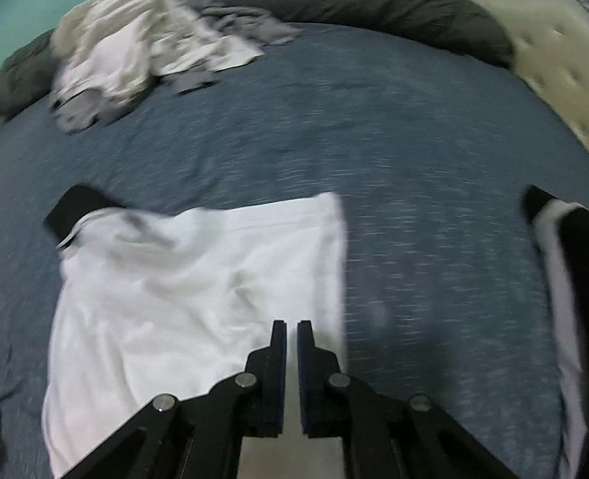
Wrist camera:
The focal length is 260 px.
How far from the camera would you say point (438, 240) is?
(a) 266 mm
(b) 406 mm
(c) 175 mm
(c)
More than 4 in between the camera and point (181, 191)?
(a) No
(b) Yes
(b)
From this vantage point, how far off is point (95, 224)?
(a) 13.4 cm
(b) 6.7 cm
(a)
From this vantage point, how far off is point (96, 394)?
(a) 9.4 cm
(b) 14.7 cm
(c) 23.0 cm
(a)
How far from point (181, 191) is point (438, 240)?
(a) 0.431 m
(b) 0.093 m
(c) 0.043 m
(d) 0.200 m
(d)
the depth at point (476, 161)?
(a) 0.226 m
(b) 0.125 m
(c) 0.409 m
(a)
